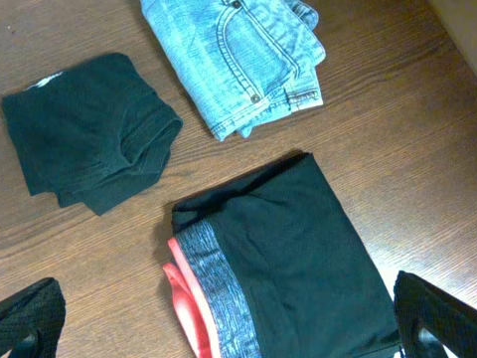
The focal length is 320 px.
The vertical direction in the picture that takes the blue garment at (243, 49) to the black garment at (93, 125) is down.
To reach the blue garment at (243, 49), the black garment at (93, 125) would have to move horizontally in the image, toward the right.
